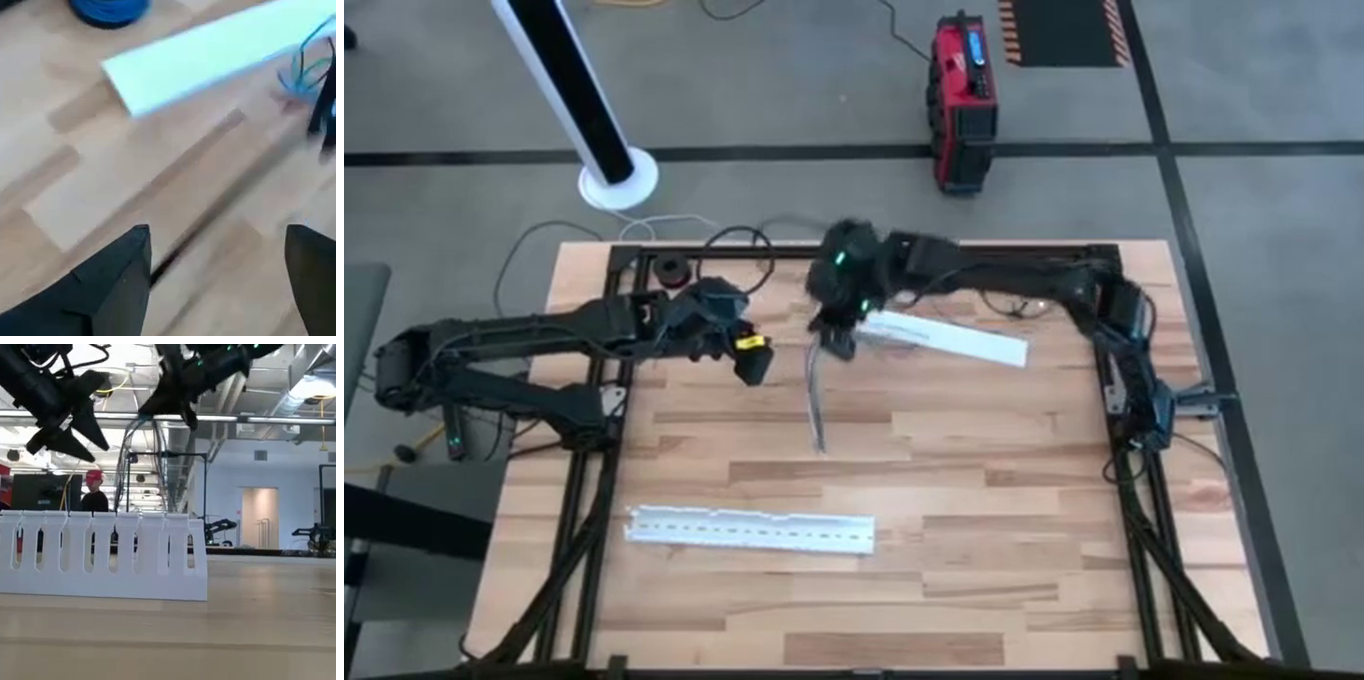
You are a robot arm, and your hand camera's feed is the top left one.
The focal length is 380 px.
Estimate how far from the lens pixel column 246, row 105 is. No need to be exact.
It's roughly 31 centimetres from the lens.

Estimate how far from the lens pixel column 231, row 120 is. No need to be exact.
It's roughly 30 centimetres from the lens.

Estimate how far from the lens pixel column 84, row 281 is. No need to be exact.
It's roughly 7 centimetres from the lens.

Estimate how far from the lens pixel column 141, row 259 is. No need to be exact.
It's roughly 9 centimetres from the lens.

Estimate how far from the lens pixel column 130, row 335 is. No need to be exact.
It's roughly 8 centimetres from the lens.

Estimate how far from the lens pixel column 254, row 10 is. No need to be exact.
It's roughly 35 centimetres from the lens.

